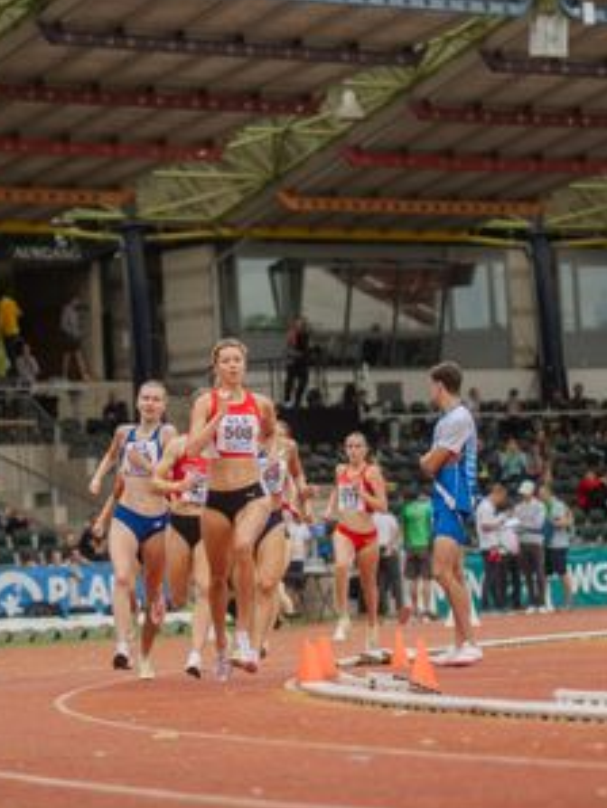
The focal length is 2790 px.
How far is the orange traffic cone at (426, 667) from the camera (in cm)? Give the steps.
Opposite edges: (418, 640), (430, 694)
True span ≈ 33.6 cm
Span in pixels = sqrt((430 - 418)^2 + (694 - 640)^2) = 55 px
Distance from the camera = focal length * true span / span in pixels = 2790 * 33.6 / 55 = 1704.4 cm
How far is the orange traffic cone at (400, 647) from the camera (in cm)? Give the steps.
Opposite edges: (403, 626), (399, 674)
True span ≈ 35.2 cm
Span in pixels = sqrt((403 - 399)^2 + (674 - 626)^2) = 48 px
Distance from the camera = focal length * true span / span in pixels = 2790 * 35.2 / 48 = 2046.0 cm
